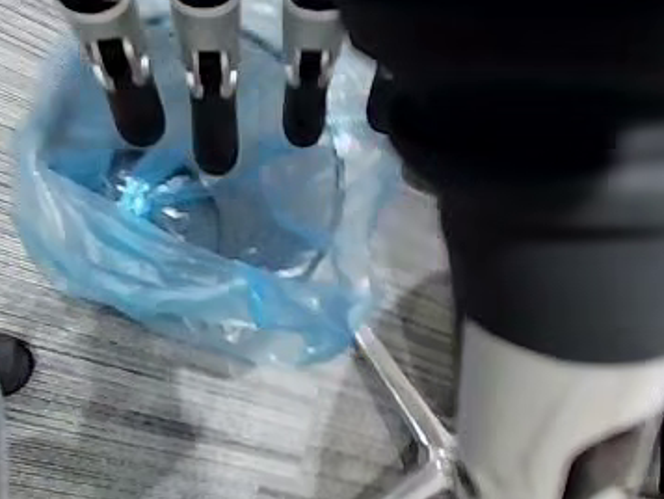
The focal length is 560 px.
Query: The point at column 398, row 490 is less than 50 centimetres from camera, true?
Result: nope
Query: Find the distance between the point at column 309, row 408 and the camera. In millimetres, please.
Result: approx. 647 millimetres
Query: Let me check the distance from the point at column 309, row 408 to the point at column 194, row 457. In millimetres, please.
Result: approx. 144 millimetres
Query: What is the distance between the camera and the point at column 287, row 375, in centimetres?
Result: approx. 63.7 centimetres
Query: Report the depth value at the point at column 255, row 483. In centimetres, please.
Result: approx. 60.1 centimetres
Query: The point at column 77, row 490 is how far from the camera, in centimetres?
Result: approx. 50.8 centimetres
